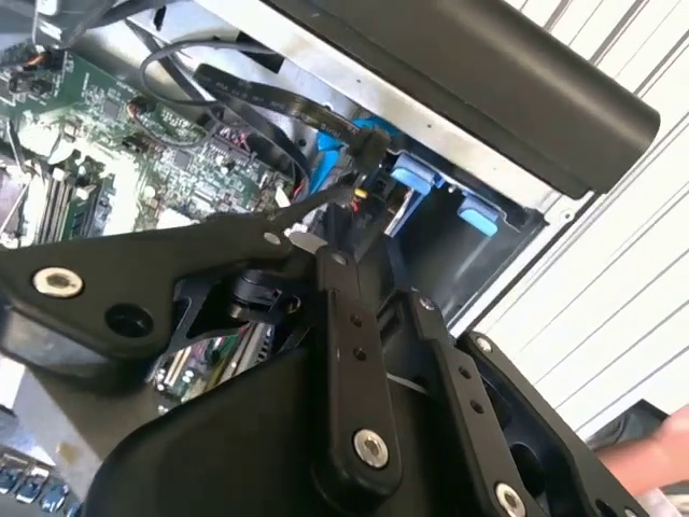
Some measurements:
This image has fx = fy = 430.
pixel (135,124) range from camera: 31.4 centimeters
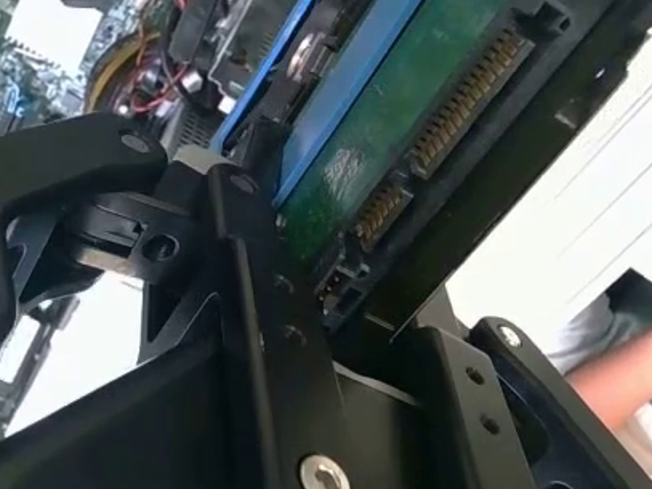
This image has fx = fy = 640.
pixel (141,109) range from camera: 37.4 centimeters
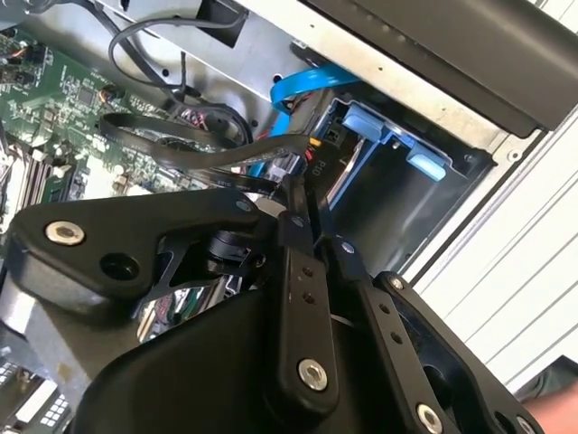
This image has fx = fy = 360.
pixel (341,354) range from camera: 8.3 centimeters
